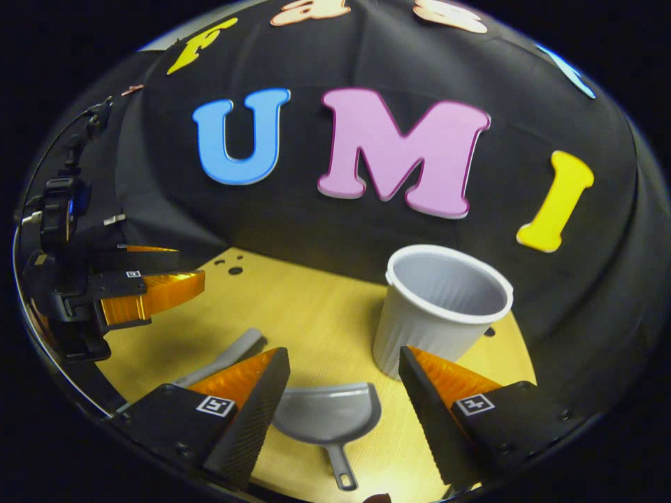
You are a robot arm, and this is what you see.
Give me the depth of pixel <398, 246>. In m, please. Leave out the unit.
0.513
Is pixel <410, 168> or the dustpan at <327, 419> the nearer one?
dustpan at <327, 419>
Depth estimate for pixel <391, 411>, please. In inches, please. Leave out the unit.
10.2
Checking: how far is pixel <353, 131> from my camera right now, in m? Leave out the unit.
0.381
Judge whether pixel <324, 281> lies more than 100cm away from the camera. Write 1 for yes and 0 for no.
0
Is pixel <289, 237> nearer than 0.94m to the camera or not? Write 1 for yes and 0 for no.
1
